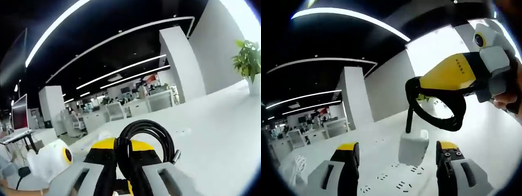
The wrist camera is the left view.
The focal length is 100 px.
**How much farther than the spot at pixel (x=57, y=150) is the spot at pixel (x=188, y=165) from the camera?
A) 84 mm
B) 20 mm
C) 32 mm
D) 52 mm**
A

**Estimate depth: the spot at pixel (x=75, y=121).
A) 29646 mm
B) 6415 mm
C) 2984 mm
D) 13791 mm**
C

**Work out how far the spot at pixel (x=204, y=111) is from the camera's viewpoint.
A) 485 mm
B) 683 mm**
A

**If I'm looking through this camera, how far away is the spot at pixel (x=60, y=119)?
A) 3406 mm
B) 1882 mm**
A

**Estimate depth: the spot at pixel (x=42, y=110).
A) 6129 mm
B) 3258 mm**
B

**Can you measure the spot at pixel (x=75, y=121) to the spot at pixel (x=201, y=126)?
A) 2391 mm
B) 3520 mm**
B

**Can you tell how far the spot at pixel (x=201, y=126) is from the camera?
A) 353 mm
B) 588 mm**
A

